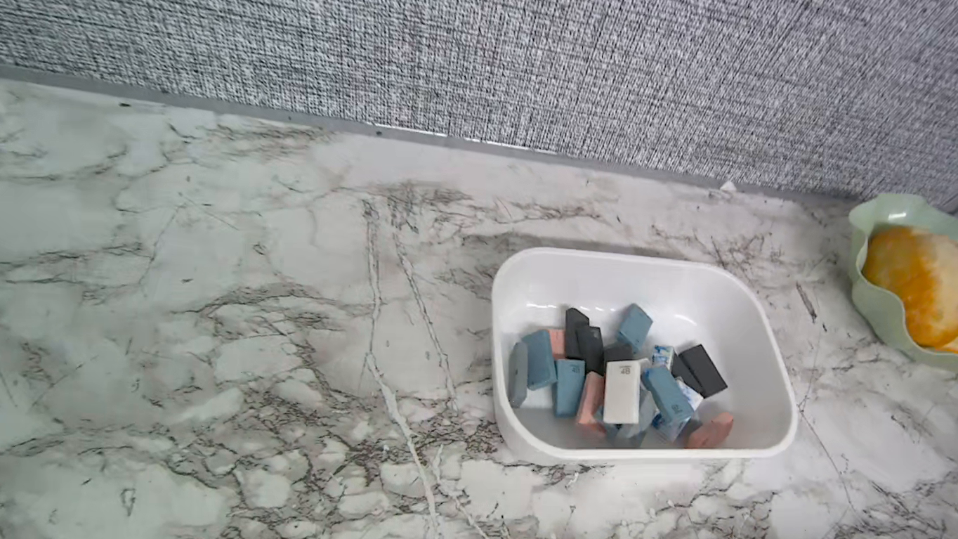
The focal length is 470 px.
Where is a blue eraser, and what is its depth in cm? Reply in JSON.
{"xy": [539, 339], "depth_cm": 39.3}
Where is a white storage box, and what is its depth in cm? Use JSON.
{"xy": [704, 307], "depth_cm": 43.8}
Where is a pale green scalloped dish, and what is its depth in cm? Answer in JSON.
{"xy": [895, 210], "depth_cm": 53.9}
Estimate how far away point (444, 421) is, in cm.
36.4
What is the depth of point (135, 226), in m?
0.378
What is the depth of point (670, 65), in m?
0.489
